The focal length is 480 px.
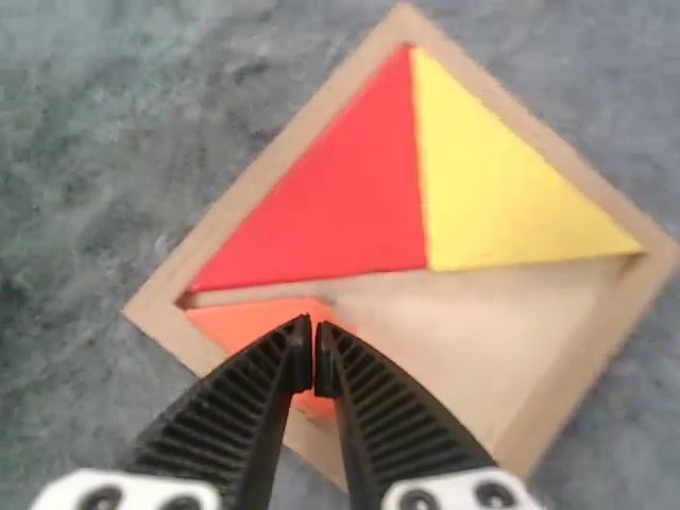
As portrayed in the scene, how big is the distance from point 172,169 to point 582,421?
154mm

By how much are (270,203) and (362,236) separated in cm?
3.1

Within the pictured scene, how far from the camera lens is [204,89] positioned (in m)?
0.155

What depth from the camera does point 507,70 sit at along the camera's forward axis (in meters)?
0.164

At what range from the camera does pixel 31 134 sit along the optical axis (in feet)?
0.498

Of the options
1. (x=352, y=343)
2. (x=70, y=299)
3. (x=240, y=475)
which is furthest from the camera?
(x=70, y=299)

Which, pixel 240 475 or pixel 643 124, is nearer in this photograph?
pixel 240 475

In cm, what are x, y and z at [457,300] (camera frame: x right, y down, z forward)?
(3.9, 1.6, 15.6)

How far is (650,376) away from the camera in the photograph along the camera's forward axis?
0.523 feet

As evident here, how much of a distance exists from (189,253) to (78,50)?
0.076m

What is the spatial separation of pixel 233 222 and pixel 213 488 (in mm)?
88

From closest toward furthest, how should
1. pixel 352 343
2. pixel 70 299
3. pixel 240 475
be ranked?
pixel 240 475
pixel 352 343
pixel 70 299

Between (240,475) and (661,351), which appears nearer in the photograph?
(240,475)

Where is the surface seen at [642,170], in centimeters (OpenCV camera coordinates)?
(10.5, -2.7, 16.6)

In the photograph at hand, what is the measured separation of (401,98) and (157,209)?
0.085 m

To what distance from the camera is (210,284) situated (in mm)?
147

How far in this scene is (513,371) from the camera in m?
0.154

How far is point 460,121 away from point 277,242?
0.232ft

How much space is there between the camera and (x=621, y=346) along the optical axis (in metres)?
0.160

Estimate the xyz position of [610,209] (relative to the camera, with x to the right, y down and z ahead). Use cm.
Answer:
(9.0, -1.3, 15.9)

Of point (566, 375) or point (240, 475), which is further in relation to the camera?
point (566, 375)

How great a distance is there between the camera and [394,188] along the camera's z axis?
0.502 ft

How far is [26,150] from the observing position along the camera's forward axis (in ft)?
0.496
